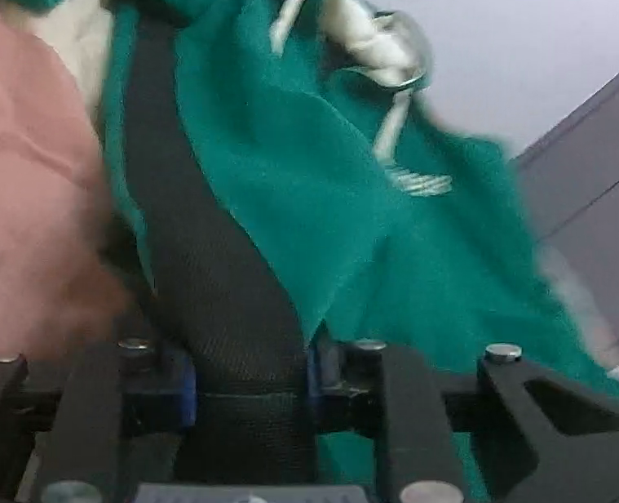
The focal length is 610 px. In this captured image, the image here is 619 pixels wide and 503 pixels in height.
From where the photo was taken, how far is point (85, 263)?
0.235 m

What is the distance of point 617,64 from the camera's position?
70.58 inches

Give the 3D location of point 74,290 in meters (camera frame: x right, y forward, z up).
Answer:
(-0.090, 0.222, -0.016)

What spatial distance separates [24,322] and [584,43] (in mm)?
1974

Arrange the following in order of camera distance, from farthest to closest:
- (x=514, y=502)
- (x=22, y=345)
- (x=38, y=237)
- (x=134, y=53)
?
(x=134, y=53) → (x=38, y=237) → (x=22, y=345) → (x=514, y=502)

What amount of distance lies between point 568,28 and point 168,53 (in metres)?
1.738

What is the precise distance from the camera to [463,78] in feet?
6.079

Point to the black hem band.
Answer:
(221, 281)

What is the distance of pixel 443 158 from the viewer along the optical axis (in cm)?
71.6

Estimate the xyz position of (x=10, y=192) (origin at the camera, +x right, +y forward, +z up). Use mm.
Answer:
(-119, 222, 22)

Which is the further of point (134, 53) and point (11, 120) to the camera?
point (134, 53)

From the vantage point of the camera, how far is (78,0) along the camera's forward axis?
326 mm

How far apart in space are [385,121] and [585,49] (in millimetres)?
1425

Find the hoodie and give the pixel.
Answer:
(302, 117)

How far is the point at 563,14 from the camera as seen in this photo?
67.03 inches

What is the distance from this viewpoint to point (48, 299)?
0.208 m

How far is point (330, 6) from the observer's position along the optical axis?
0.684 metres

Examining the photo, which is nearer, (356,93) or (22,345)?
(22,345)

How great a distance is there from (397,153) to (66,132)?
48.3cm
